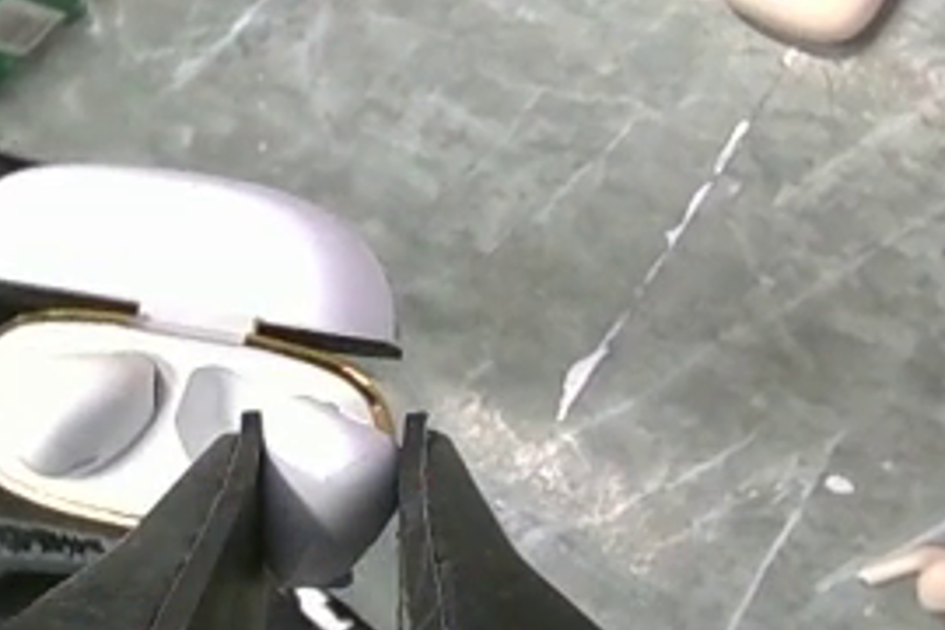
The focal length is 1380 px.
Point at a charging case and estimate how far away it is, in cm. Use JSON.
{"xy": [201, 302], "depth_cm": 14.9}
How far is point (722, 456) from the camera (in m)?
0.43
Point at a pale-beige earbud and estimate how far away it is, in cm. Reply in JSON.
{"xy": [939, 572], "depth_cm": 39.5}
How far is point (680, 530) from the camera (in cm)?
43.8
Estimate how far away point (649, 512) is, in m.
0.44
